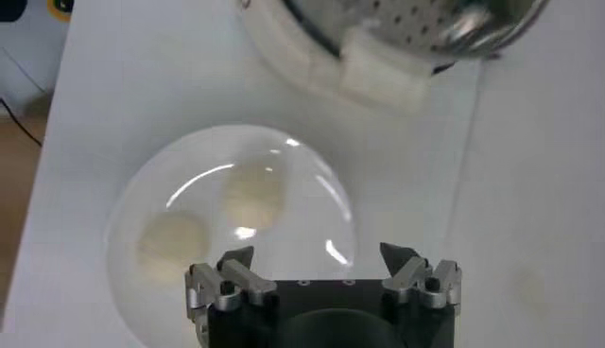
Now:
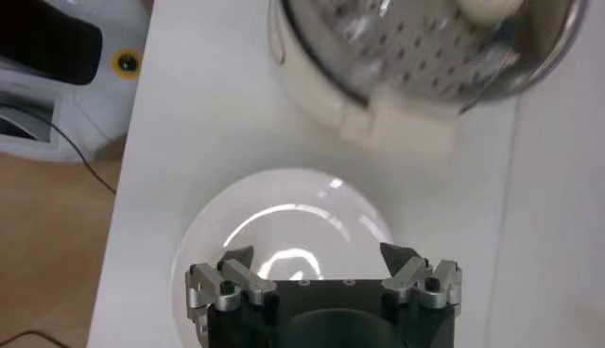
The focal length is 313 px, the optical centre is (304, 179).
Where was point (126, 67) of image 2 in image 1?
[63, 7]
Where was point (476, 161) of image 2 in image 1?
[438, 133]
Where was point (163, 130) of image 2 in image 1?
[103, 71]
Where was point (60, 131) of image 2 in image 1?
out of view
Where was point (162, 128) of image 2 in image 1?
[102, 68]
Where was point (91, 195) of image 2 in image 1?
[21, 155]
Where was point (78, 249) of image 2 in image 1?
[5, 215]
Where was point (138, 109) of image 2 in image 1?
[72, 42]
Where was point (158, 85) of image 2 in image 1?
[98, 16]
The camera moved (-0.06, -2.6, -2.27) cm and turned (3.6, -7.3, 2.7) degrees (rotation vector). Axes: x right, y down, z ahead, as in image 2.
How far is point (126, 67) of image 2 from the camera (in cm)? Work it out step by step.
In image 1: (63, 7)
Lens distortion: small
Without the rotation = (63, 7) rotated by (-3.6, 7.3, -2.7) degrees = (121, 54)
Disparity in y = 54 - 67 = -13 px
Pixels from centre = 54 - 179 = -125 px
Depth = (focal length · move down - pixels from centre · move ahead) / disparity = (313 · (-2.6) - (-125) · (-2.27)) / (-13) = (-813.8 - 283.75) / (-13) = -1097.55 / (-13) = 84.4 cm
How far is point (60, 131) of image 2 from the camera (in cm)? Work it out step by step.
In image 1: out of view, so can't triangulate
Estimated depth ≈ 84.3 cm
